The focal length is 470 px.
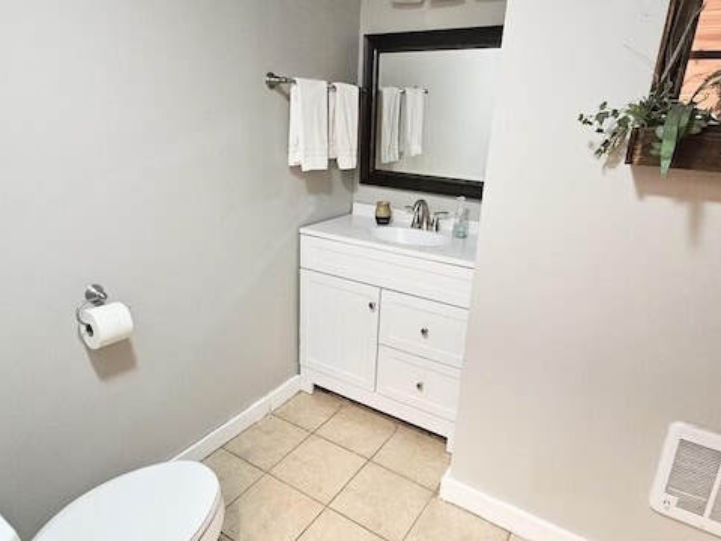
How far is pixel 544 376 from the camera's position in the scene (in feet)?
4.77

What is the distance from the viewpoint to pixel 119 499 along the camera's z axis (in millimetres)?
1217

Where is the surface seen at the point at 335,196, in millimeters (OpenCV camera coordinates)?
(-127, -375, 2361)

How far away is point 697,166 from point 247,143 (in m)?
1.43

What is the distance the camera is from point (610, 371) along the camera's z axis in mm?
1353

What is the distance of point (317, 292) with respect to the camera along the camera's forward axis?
2.19m

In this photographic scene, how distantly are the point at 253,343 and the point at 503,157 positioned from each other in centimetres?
131

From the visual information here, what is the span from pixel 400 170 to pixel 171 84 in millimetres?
1166

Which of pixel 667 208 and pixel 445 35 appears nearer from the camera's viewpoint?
pixel 667 208

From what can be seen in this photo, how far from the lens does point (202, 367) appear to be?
1838mm

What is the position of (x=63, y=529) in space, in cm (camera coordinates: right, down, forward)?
(-72, 63, 111)

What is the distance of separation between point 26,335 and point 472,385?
4.44ft

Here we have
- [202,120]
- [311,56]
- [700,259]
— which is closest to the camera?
[700,259]

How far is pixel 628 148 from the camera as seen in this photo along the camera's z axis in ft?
3.81

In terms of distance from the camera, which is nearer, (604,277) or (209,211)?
(604,277)

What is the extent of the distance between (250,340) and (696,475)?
161 cm

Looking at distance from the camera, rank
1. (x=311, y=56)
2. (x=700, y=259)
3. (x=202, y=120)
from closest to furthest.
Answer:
(x=700, y=259)
(x=202, y=120)
(x=311, y=56)

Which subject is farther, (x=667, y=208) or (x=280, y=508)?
(x=280, y=508)

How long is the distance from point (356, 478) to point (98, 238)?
129 cm

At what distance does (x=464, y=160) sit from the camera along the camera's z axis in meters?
2.15

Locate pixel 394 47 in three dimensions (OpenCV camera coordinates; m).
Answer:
(0.16, -1.04, 2.18)

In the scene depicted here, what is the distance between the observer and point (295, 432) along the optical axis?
2111 mm

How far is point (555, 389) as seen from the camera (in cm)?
145
